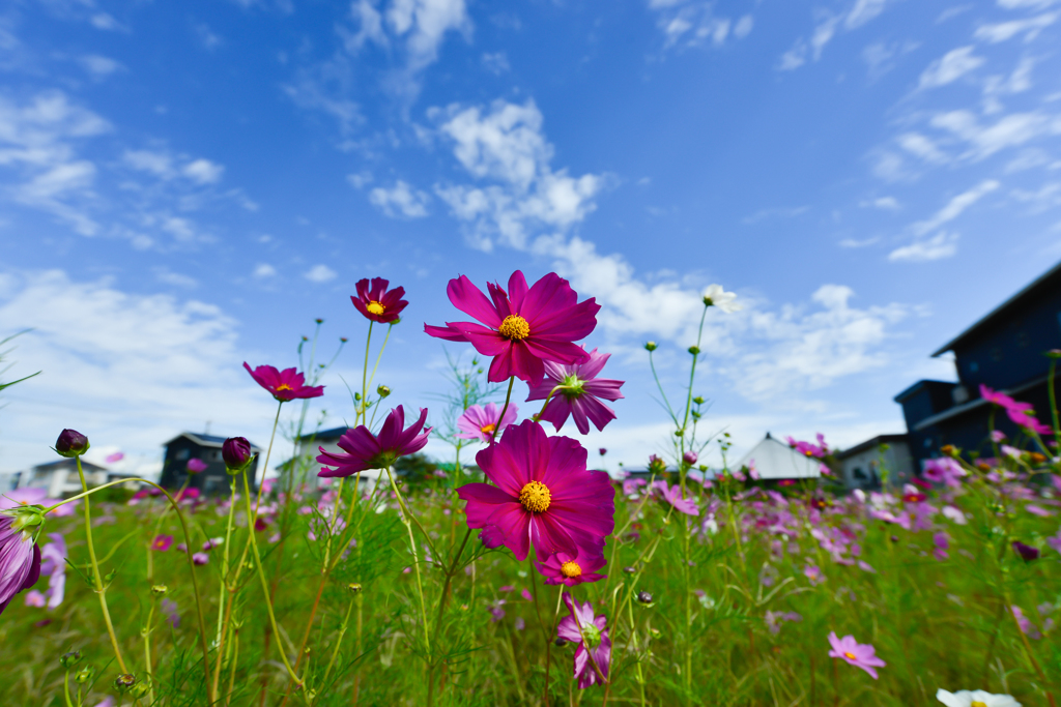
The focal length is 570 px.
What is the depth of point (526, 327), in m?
0.285
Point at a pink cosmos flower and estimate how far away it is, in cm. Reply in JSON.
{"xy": [521, 323], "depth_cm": 28.4}
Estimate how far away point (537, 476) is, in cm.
28.1
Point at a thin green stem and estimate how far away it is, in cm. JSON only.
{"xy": [95, 569], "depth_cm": 28.3}
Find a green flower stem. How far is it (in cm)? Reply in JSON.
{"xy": [262, 575], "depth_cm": 30.3}
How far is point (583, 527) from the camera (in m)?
0.277
